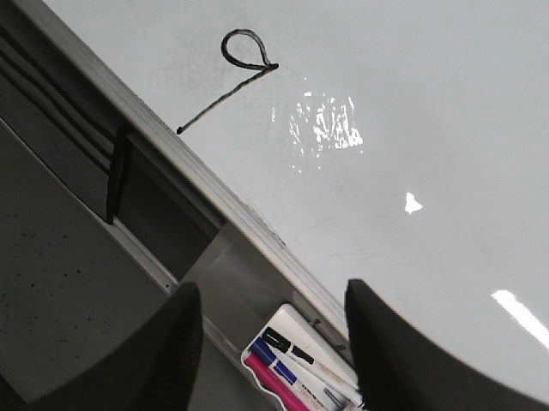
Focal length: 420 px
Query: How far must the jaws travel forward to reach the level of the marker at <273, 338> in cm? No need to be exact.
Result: roughly 29cm
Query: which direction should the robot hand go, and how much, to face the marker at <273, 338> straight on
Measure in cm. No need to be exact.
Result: left: 0cm / down: 25cm
